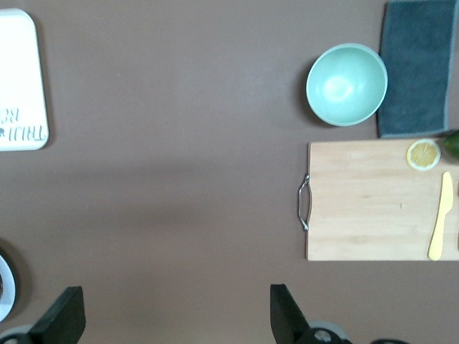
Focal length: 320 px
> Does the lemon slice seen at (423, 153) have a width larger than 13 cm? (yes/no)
no
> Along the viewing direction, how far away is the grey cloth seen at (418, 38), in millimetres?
557 mm
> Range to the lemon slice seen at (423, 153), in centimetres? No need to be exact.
58 cm
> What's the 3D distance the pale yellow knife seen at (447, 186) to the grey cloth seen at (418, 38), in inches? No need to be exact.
11 in
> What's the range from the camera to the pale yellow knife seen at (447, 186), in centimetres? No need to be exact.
59 cm
